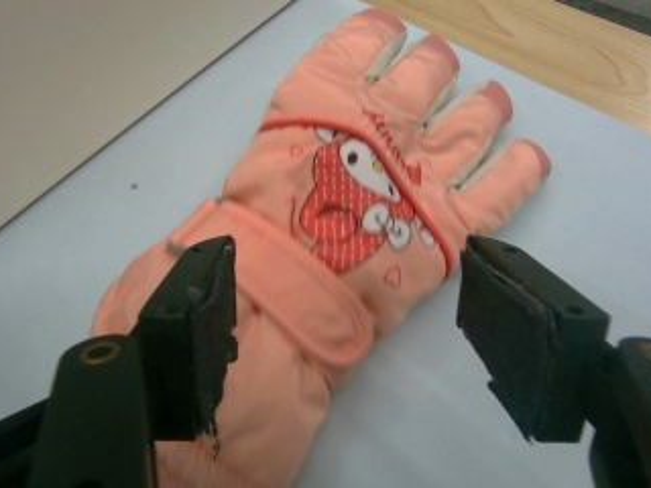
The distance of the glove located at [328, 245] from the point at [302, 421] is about 0.054 metres.
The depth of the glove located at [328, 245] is 0.140 metres.
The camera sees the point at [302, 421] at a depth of 0.133 metres.
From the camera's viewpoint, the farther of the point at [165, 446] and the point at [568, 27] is the point at [568, 27].
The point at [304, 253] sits 0.135 metres from the camera.
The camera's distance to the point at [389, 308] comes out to 0.145 metres.
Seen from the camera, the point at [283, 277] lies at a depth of 0.132 metres.
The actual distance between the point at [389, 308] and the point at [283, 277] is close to 0.037 metres.
